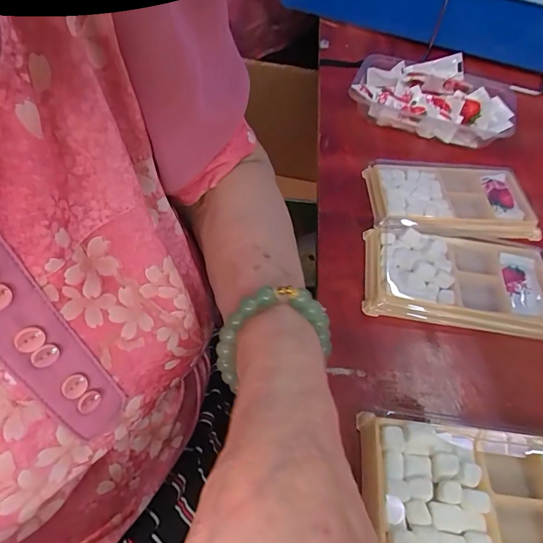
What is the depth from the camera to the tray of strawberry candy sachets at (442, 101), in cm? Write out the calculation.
Opposite edges: (352, 81), (516, 123)
Actual size across the view ≈ 17.9 cm
Size in pixels = √((516 - 352)² + (123 - 81)²) = 169 px
Focal length ≈ 410 px
Depth = focal length · actual size / size in pixels = 410 · 17.9 / 169 = 43.4 cm
